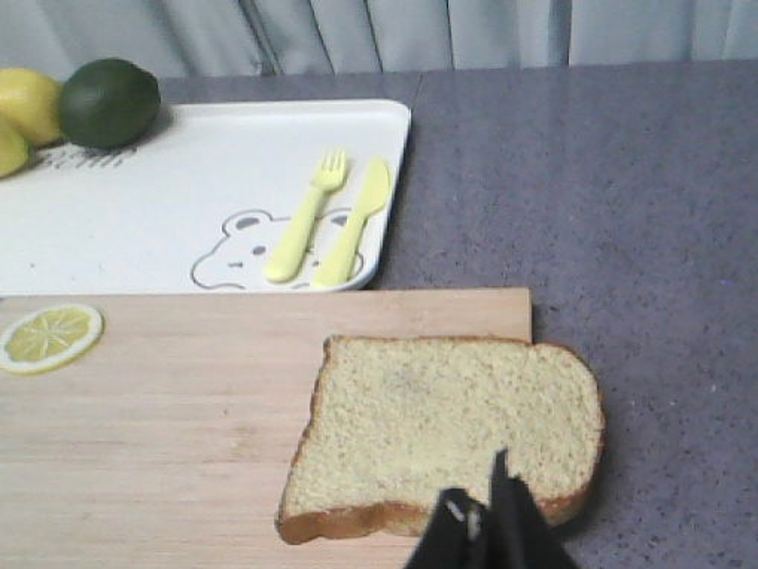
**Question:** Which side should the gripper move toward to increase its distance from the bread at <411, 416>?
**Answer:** right

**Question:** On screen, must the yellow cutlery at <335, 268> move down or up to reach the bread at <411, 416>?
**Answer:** down

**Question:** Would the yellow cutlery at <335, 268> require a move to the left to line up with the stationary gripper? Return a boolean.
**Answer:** false

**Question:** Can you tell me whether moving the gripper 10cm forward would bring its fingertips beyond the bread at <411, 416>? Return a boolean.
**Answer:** false

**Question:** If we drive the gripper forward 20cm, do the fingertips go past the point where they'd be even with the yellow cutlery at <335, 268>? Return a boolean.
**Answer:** false

